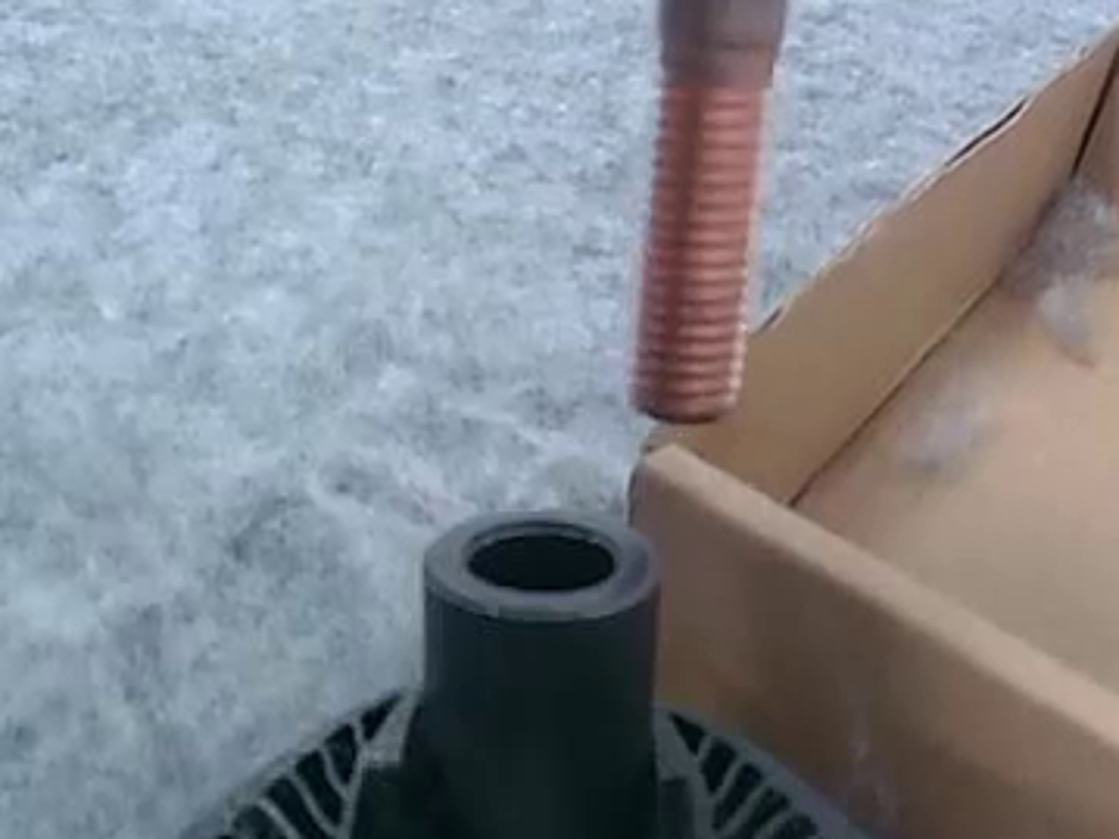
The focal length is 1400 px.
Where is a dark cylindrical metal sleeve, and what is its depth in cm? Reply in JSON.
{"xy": [531, 734], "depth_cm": 10.9}
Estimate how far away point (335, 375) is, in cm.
22.1
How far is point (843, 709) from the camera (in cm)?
14.9
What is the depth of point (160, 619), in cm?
18.2
